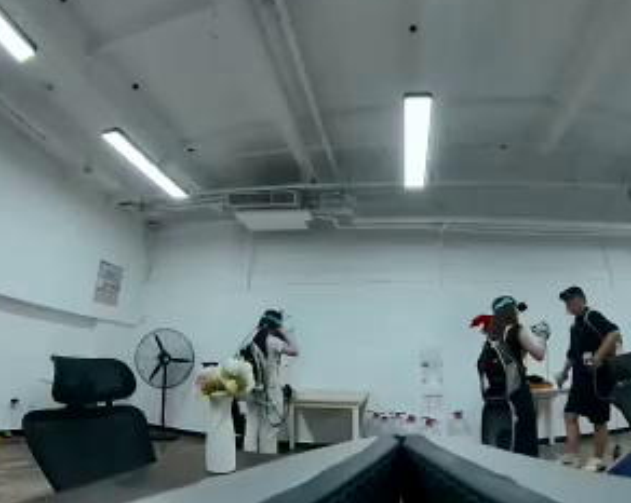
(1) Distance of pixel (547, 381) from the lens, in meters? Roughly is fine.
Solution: 2.96 m
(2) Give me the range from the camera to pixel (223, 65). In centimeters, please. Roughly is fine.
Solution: 270 cm
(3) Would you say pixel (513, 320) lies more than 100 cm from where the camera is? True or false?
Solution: true
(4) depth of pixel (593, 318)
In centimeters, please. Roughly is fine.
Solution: 214 cm
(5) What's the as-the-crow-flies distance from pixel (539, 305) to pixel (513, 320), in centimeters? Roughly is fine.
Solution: 187 cm
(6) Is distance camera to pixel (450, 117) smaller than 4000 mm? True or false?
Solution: true
